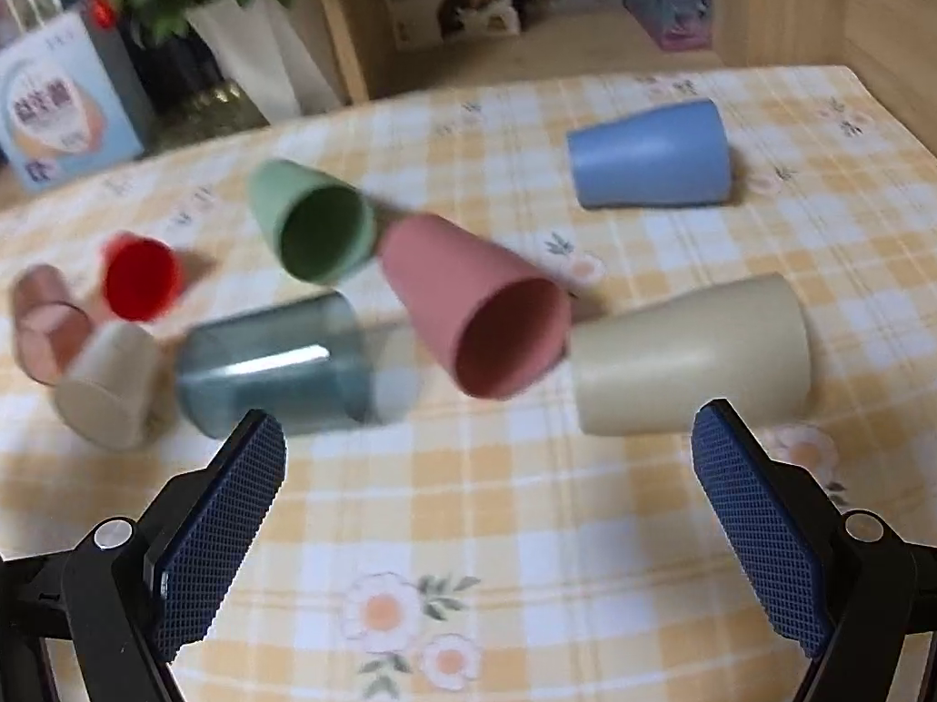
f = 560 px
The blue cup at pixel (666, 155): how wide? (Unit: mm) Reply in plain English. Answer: The breadth of the blue cup at pixel (666, 155) is about 64 mm.
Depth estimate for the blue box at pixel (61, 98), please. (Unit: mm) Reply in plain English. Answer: Along the camera's viewing axis, the blue box at pixel (61, 98) is 592 mm out.
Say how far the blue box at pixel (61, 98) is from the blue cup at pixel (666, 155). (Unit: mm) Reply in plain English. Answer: As the crow flies, the blue box at pixel (61, 98) to the blue cup at pixel (666, 155) is 764 mm.
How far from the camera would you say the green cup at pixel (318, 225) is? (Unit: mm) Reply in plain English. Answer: Relative to the camera, the green cup at pixel (318, 225) sits at a depth of 389 mm.
